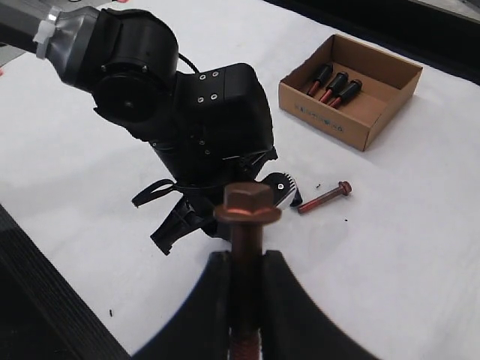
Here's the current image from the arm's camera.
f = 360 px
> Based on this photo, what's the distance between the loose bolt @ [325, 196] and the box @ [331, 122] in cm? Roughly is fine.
Roughly 11 centimeters
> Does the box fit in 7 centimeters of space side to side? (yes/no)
No
